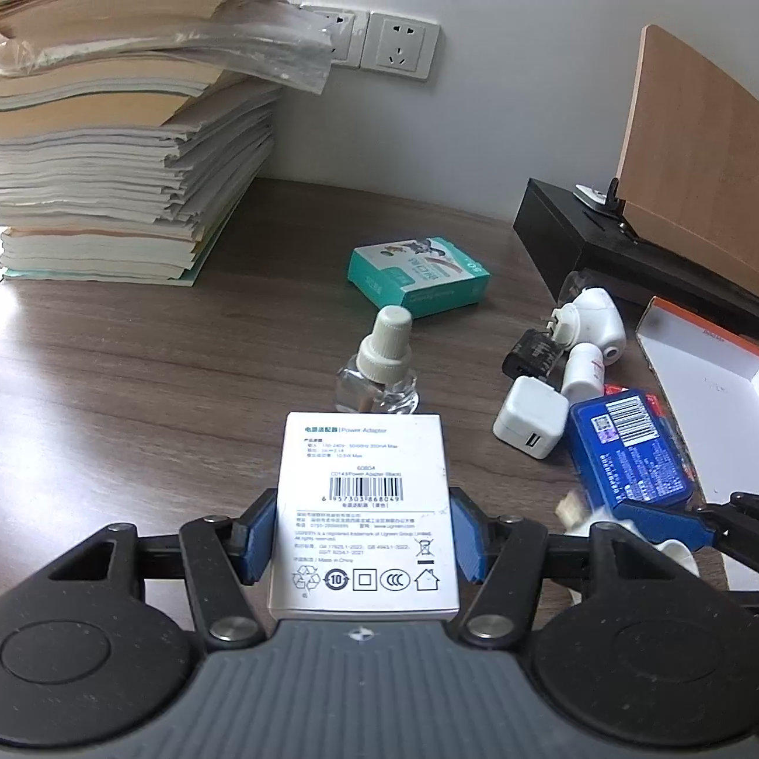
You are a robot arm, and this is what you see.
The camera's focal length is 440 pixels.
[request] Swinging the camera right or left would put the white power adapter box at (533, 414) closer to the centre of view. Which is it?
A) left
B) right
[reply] B
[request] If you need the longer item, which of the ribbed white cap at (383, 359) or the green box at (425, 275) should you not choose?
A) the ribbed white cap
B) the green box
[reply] A
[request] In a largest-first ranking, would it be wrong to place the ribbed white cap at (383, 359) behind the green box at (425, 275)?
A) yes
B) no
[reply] B
